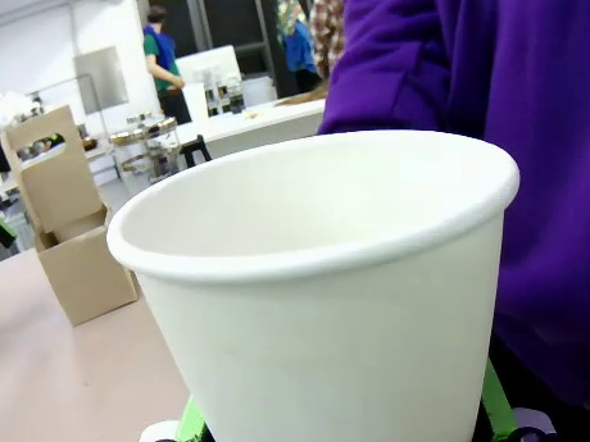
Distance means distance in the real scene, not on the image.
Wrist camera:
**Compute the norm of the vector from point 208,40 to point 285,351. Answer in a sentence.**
That's roughly 21.2 feet.

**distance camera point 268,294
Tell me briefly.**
About 0.2 feet from the camera.

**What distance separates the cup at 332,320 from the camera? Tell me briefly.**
0.2 feet from the camera.

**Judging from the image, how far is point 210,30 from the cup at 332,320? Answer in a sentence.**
It comes to 21.3 feet.

